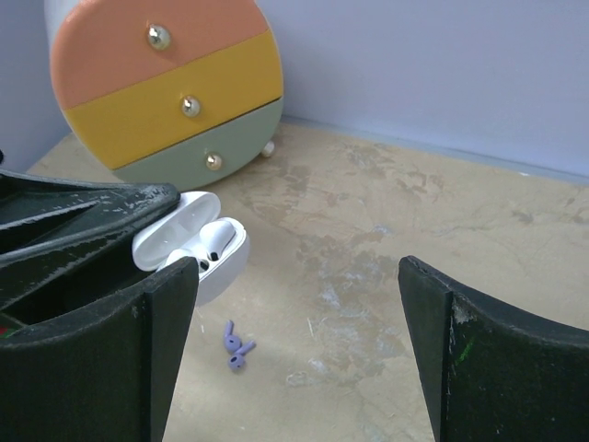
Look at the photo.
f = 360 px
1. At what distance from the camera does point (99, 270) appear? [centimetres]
16.8 cm
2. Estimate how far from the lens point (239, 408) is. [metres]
0.331 m
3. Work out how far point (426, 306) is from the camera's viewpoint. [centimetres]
11.8 cm
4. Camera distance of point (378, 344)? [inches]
13.7 in
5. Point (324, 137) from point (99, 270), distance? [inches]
16.2 in
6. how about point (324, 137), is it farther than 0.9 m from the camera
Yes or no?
no
